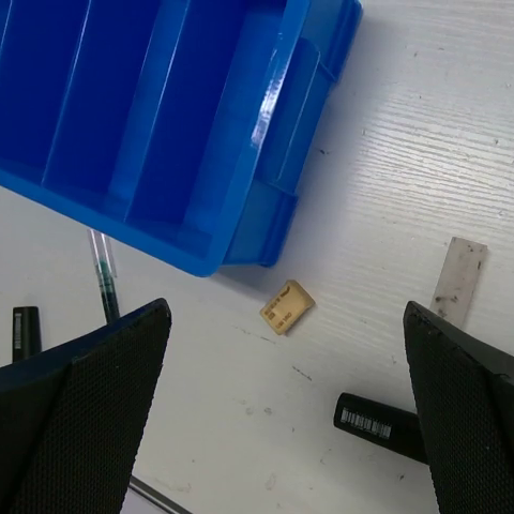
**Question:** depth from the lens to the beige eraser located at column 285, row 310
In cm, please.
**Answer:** 28.6 cm

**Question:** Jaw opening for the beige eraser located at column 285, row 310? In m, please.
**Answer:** 0.021 m

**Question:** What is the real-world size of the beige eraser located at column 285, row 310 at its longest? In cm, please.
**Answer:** 3.4 cm

